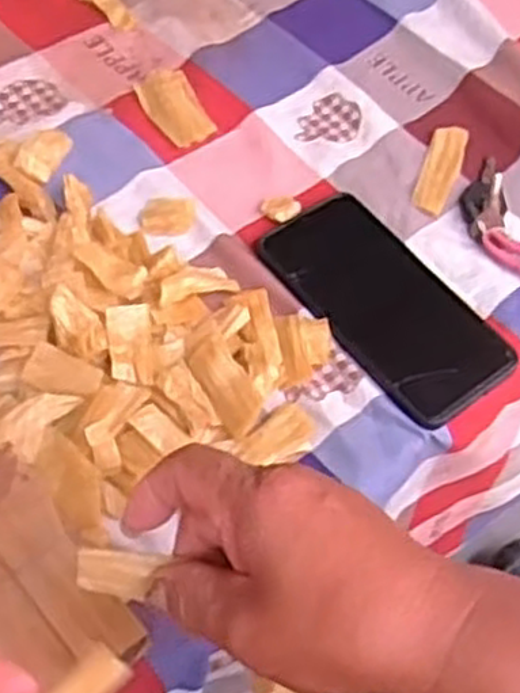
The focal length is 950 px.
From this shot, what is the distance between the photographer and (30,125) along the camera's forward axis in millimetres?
652

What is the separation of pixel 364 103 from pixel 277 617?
16.70 inches

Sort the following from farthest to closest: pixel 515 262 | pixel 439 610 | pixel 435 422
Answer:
1. pixel 515 262
2. pixel 435 422
3. pixel 439 610

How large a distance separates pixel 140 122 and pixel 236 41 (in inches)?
4.14

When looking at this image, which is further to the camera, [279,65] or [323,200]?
[279,65]

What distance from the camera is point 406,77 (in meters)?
0.68

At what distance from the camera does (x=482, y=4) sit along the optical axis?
70.1 centimetres

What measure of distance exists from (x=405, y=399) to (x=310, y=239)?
4.76 inches

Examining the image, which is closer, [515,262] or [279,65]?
[515,262]

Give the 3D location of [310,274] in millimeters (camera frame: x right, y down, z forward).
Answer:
(31, -44, 574)

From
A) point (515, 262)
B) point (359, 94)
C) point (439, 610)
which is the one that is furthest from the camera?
point (359, 94)

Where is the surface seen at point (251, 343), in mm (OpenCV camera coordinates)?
(-4, -2, 541)

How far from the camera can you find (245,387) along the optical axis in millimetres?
522

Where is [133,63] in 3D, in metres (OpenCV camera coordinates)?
(-0.090, -0.203, 0.677)

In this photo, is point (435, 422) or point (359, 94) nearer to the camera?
point (435, 422)

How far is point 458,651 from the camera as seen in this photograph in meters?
0.31

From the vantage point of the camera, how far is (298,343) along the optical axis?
55.0 cm

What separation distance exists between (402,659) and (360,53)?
0.49 metres

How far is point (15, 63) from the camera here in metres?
0.68

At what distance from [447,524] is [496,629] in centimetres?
42.7

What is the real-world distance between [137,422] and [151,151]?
0.680 ft

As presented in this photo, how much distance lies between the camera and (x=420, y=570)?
33.2 cm

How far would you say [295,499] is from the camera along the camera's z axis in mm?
346
